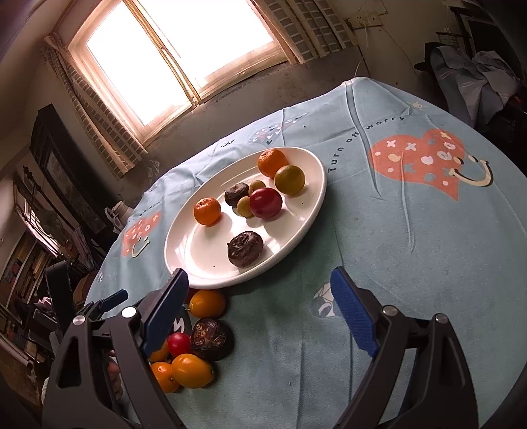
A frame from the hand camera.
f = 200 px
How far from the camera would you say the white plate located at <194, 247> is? ~29.2 centimeters.
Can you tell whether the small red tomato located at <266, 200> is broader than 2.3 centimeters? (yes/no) Yes.
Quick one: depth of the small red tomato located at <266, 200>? ~23.8 centimeters.
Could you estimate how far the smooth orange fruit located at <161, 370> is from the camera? ~14.3 centimeters.
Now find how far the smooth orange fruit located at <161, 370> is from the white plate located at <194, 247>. ~18.5 centimeters.
